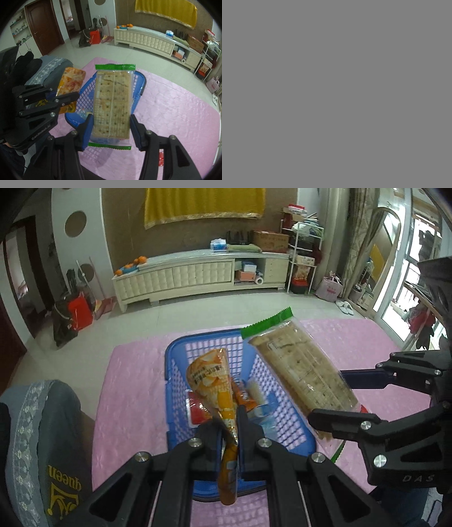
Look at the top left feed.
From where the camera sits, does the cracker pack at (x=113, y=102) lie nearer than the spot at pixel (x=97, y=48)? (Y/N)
Y.
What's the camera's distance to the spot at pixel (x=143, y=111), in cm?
33.1 centimeters or so.
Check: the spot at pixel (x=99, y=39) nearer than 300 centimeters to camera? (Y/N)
Y.
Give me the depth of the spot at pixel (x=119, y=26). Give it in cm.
It's roughly 127.8 centimeters from the lens.
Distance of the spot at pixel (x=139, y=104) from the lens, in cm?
35.1 centimeters.
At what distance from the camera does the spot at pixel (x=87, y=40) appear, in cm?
The spot at pixel (x=87, y=40) sits about 156.3 centimeters away.
